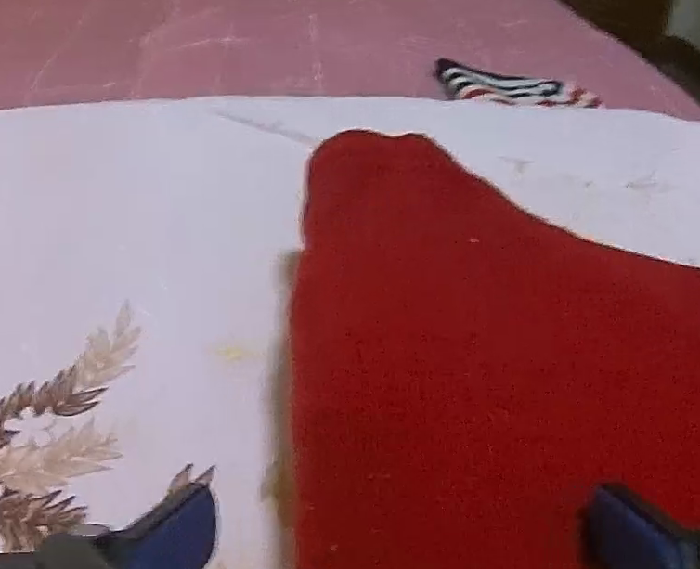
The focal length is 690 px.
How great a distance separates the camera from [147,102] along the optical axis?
0.407 metres

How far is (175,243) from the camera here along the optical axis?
29.9cm

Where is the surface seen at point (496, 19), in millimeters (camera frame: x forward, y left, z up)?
(1361, -296, 560)

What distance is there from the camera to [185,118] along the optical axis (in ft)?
1.281

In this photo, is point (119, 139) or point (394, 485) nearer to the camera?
point (394, 485)

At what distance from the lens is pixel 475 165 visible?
1.180 feet

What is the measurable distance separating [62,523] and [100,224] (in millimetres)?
156

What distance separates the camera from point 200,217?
1.032 ft

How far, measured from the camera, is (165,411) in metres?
0.228

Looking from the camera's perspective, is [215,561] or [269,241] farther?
[269,241]

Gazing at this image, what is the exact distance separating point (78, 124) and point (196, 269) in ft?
0.537

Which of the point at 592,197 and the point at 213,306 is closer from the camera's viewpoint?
the point at 213,306

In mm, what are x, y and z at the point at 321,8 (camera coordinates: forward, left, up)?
(1312, 63, 550)

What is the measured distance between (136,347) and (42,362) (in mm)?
37

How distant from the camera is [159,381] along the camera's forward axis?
238 millimetres

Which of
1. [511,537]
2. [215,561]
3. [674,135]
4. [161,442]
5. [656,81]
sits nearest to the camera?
[511,537]

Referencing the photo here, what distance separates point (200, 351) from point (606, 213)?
214 millimetres

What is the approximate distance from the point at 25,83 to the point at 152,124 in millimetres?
968

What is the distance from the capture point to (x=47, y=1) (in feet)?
5.283

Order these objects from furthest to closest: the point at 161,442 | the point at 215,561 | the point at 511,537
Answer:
the point at 161,442 > the point at 215,561 > the point at 511,537

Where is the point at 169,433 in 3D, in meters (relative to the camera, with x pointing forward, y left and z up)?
(0.221, 0.060, -0.048)

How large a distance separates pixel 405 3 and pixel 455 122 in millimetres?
1107

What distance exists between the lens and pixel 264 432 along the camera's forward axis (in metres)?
0.224
